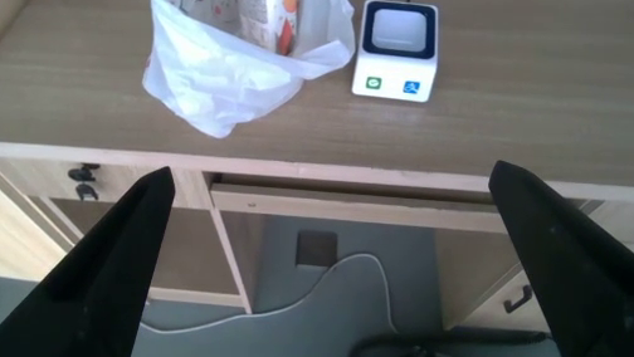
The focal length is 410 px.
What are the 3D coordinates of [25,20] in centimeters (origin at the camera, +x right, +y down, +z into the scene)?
(-41.3, -22.4, 56.4)

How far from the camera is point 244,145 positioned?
0.45 meters

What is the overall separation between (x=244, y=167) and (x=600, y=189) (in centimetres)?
38.1

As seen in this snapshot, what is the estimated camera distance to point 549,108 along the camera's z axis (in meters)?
0.51

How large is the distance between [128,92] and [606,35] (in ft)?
2.12

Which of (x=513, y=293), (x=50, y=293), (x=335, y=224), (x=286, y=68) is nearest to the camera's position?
(x=50, y=293)

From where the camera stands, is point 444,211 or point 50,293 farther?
point 444,211

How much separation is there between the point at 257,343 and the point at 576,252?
977 mm

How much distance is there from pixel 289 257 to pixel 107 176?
663 mm

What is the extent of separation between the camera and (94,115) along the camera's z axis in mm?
469

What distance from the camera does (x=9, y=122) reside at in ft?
1.49

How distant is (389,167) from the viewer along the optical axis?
0.44m

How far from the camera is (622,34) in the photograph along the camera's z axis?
23.91 inches

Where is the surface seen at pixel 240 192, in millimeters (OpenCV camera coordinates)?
(-100, 20, 530)

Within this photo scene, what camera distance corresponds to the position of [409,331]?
1002mm

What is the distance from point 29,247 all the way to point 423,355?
890 mm

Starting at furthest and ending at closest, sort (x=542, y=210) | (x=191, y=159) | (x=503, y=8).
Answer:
(x=503, y=8) → (x=191, y=159) → (x=542, y=210)

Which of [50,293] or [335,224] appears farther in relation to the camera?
[335,224]

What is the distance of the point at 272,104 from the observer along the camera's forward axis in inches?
17.34

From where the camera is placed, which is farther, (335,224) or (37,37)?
(335,224)

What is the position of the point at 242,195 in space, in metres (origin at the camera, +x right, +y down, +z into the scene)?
(-0.098, 0.023, 0.532)

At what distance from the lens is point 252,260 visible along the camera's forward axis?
3.045 feet

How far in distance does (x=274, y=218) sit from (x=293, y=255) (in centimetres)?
12.7
